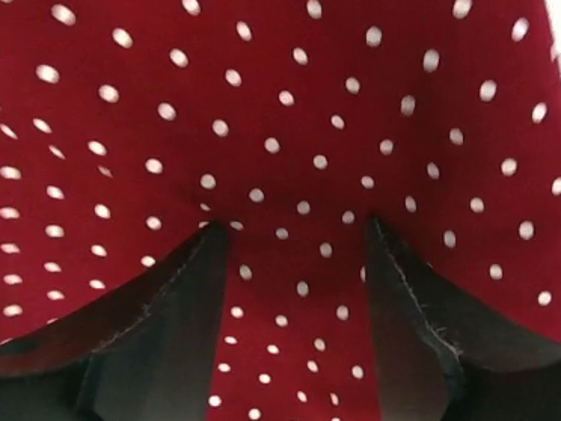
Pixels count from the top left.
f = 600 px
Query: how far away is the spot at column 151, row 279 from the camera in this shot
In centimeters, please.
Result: 10.7 cm.
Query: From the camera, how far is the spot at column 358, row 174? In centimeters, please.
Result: 13.9 cm.
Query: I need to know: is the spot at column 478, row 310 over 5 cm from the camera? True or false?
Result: True.
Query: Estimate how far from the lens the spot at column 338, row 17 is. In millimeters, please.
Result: 117 mm.
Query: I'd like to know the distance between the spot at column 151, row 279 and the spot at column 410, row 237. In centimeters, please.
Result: 6.8 cm.
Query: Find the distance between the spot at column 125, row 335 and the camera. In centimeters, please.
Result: 8.2 cm.
